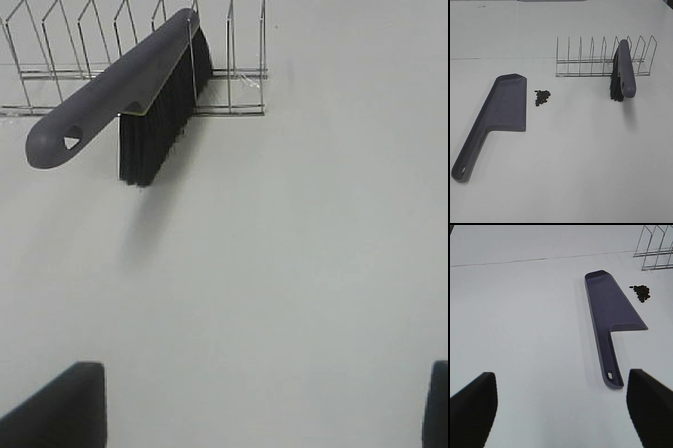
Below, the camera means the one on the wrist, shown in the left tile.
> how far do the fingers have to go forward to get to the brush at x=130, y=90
About 38 centimetres along the axis.
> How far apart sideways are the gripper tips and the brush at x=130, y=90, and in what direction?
It's 10 centimetres to the left.
